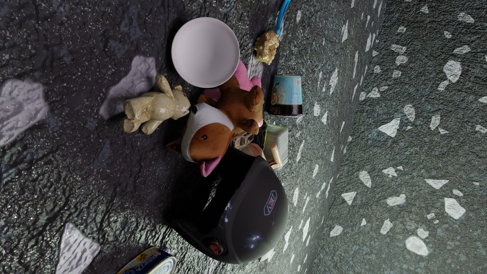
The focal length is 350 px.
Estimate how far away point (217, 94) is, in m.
0.745
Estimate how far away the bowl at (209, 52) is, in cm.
62.7
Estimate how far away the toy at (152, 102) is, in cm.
56.0
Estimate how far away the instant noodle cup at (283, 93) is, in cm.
104.8
